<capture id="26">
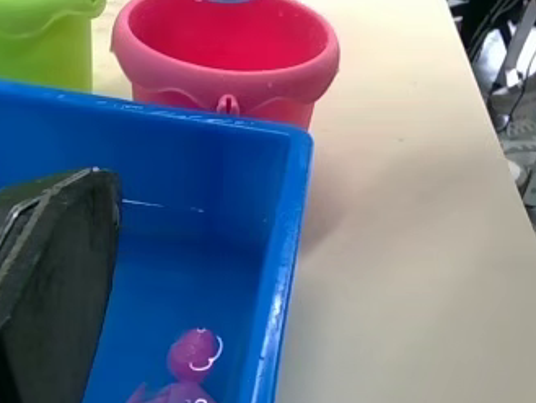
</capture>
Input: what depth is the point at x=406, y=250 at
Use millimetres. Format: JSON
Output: {"result_mm": 333}
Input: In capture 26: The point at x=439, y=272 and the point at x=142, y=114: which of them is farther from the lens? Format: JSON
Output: {"result": "point at x=439, y=272"}
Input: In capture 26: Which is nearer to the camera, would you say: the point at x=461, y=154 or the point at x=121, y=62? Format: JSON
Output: {"result": "point at x=121, y=62"}
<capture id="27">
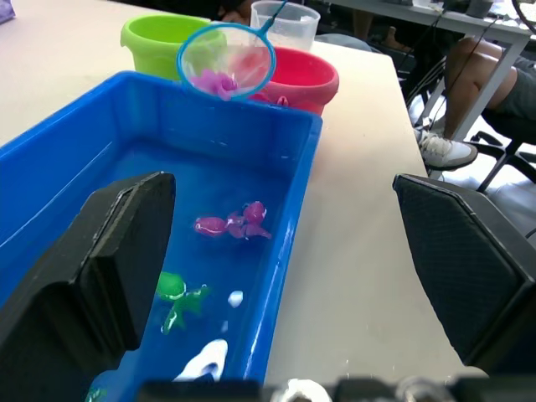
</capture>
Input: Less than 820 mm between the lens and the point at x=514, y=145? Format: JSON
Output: {"result": false}
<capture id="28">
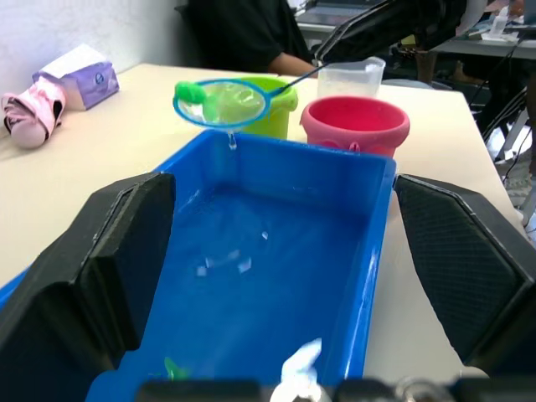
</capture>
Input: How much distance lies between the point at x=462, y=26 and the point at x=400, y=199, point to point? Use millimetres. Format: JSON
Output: {"result_mm": 212}
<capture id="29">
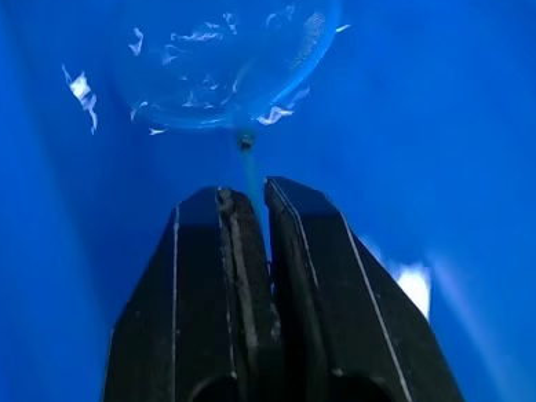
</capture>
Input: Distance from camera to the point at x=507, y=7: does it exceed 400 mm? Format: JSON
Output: {"result": false}
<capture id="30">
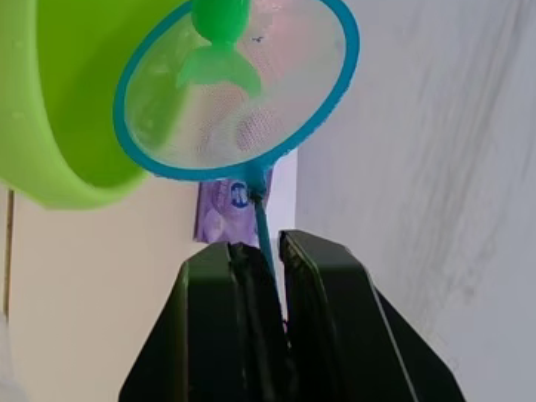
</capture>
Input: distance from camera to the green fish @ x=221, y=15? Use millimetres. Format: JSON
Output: {"result_mm": 168}
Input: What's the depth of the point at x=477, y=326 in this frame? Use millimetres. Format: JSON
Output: {"result_mm": 678}
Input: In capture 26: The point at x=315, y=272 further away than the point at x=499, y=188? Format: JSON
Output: {"result": false}
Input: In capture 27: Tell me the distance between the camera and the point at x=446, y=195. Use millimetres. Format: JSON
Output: {"result_mm": 75}
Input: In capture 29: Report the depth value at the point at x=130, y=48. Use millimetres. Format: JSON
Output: {"result_mm": 149}
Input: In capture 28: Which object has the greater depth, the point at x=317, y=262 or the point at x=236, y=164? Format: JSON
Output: {"result": "point at x=236, y=164"}
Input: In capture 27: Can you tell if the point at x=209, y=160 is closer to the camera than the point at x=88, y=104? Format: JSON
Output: {"result": false}
